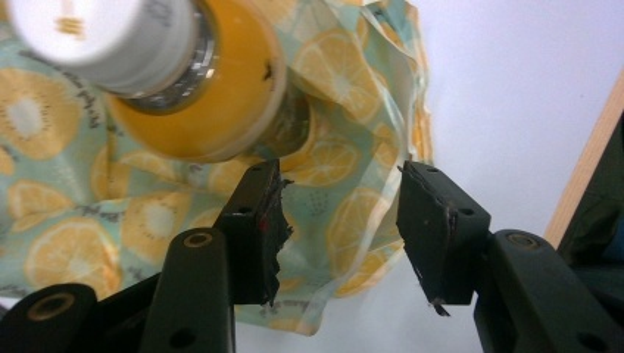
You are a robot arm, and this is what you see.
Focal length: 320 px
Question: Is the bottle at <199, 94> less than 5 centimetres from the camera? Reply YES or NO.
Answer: NO

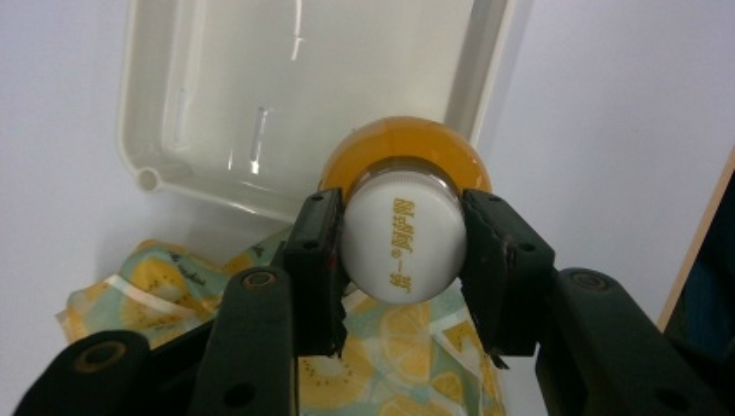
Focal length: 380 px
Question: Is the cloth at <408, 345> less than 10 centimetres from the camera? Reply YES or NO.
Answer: NO

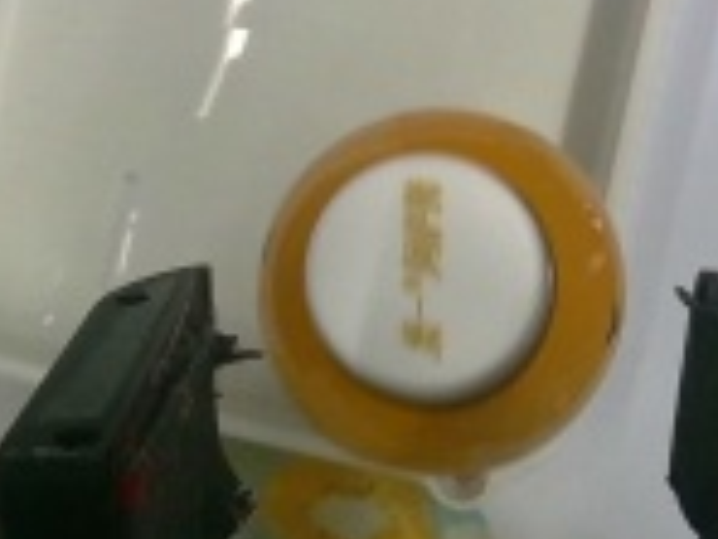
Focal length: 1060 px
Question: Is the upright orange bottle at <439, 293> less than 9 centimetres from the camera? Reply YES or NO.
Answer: NO

